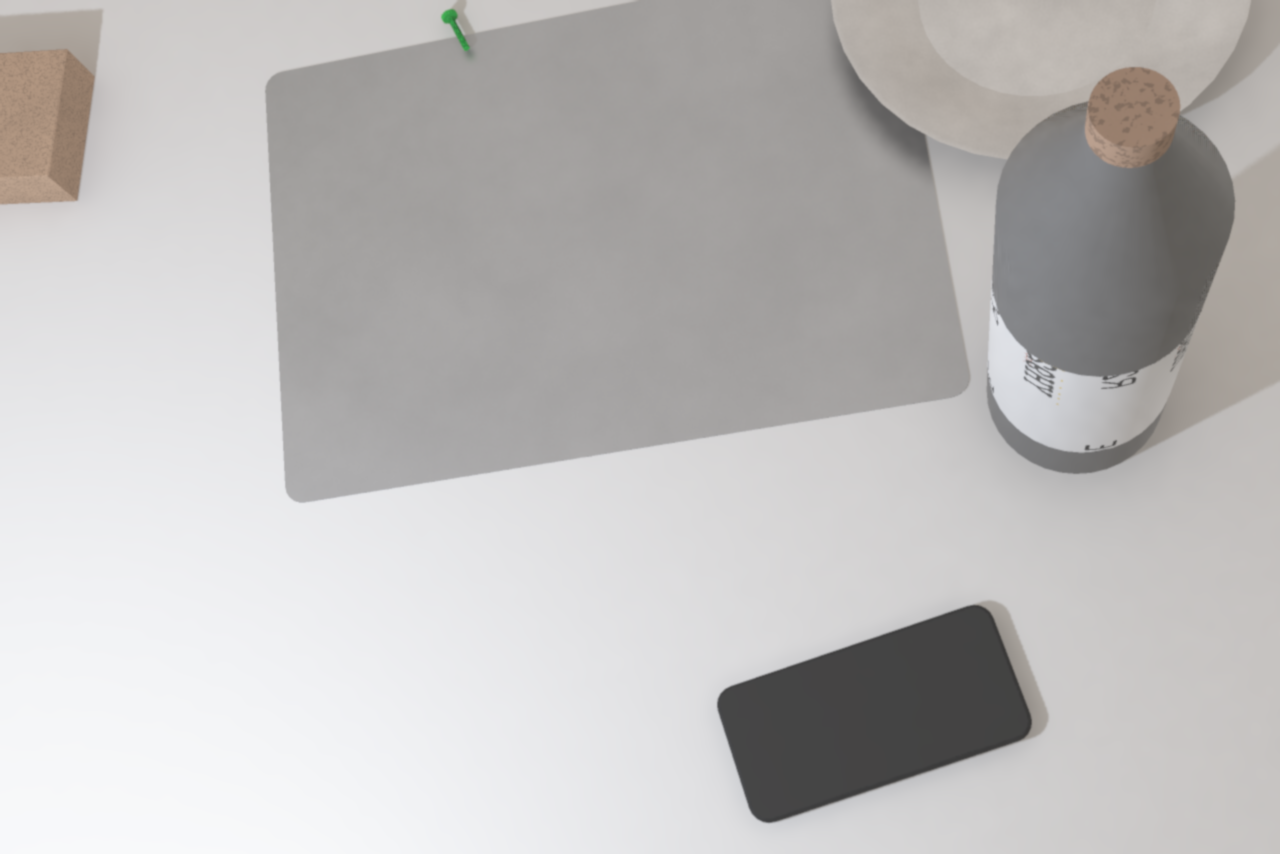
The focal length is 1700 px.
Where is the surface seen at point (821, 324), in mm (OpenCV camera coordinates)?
(96, -54, 898)

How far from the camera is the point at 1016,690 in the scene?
0.819m

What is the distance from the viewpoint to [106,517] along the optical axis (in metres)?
0.941

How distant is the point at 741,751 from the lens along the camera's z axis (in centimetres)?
83.4

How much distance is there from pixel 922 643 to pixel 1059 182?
29.5 cm

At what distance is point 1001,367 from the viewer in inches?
30.43

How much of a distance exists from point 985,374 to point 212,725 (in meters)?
0.444

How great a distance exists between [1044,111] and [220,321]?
46.9 centimetres

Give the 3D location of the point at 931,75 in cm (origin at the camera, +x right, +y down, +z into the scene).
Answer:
(15.8, -19.0, 91.9)

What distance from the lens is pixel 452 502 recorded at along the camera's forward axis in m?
0.907

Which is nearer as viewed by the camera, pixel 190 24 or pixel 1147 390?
pixel 1147 390

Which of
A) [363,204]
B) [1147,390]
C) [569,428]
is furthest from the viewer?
[363,204]

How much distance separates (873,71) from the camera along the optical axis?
91.2 cm

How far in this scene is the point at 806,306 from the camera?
90.2 cm

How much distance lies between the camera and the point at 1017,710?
32.13 inches

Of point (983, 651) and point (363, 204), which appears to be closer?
point (983, 651)

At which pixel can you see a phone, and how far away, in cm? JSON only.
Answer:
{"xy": [873, 714], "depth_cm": 82.8}

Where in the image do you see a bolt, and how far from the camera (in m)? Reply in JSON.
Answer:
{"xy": [451, 19], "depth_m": 0.985}

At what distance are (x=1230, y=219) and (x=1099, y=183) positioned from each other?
7.0cm
